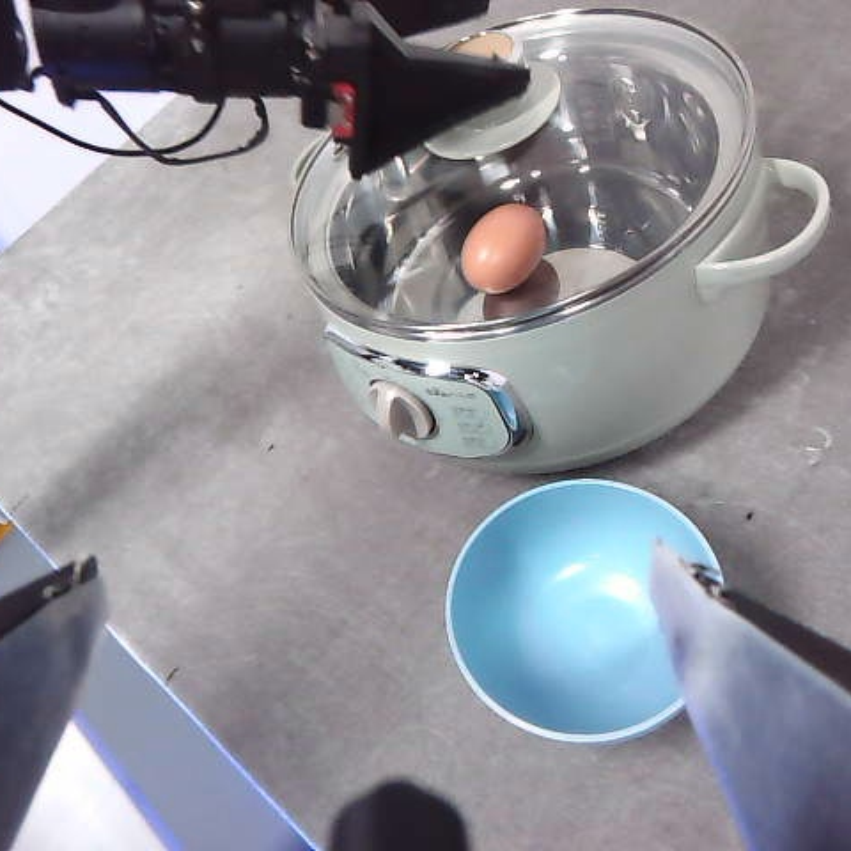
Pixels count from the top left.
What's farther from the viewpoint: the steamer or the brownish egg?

The brownish egg is further away.

